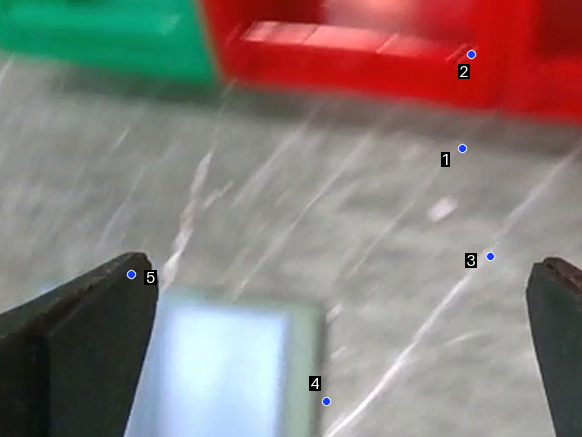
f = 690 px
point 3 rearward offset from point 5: 148 millimeters
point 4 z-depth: 316 millimeters
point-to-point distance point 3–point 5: 190 millimeters
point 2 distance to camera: 249 millimeters
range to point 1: 299 millimeters
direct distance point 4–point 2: 167 millimeters
